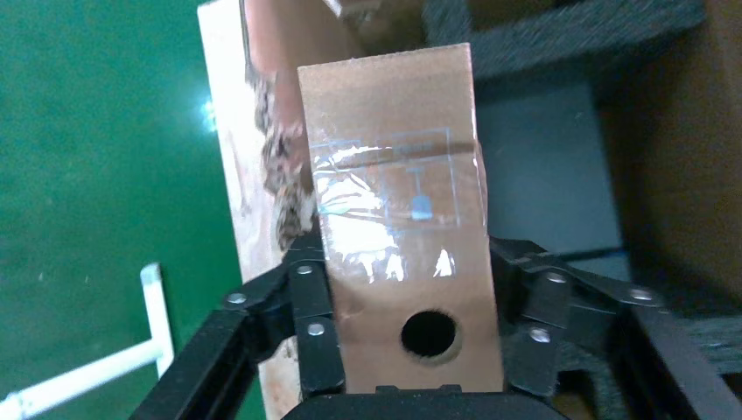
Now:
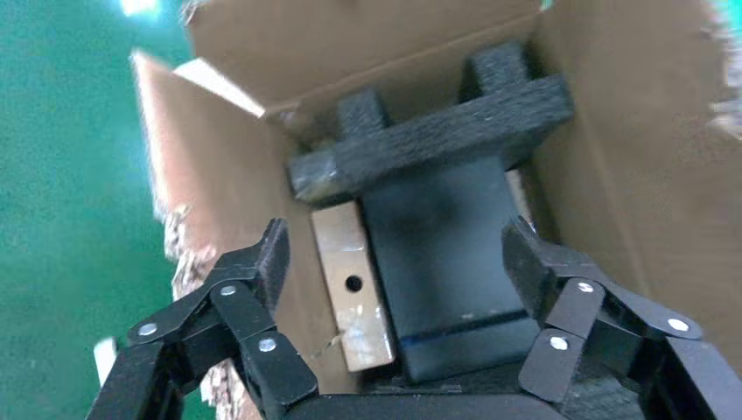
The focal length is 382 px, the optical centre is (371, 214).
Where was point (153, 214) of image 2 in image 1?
[217, 141]
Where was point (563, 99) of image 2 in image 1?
[684, 6]
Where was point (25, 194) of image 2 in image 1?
[97, 119]
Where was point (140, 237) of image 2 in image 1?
[204, 164]
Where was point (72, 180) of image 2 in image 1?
[139, 105]
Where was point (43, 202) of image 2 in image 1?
[113, 127]
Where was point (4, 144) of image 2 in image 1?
[78, 69]
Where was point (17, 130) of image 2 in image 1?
[89, 55]
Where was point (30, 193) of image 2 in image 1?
[101, 118]
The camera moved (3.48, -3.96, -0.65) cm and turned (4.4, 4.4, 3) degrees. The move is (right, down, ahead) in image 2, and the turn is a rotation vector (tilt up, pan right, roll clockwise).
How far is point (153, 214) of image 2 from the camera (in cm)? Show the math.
In image 1: (217, 141)
Lens distortion: small
With the camera's turn undone = (217, 141) rotated by (-4.4, -4.4, -3) degrees = (181, 178)
Disparity in y = 178 - 214 = -36 px
Pixels from centre = 178 - 214 = -36 px
Depth = (focal length · move down - pixels from centre · move ahead) / disparity = (382 · (-3.96) - (-36) · (-0.65)) / (-36) = (-1512.72 - 23.4) / (-36) = -1536.12 / (-36) = 42.7 cm
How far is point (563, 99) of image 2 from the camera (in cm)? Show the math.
In image 1: (684, 6)
Lens distortion: small
With the camera's turn undone = (684, 6) rotated by (-4.4, -4.4, -3) degrees = (618, 39)
Disparity in y = 39 - 99 = -60 px
Pixels from centre = 39 - 214 = -175 px
Depth = (focal length · move down - pixels from centre · move ahead) / disparity = (382 · (-3.96) - (-175) · (-0.65)) / (-60) = (-1512.72 - 113.75) / (-60) = -1626.47 / (-60) = 27.1 cm
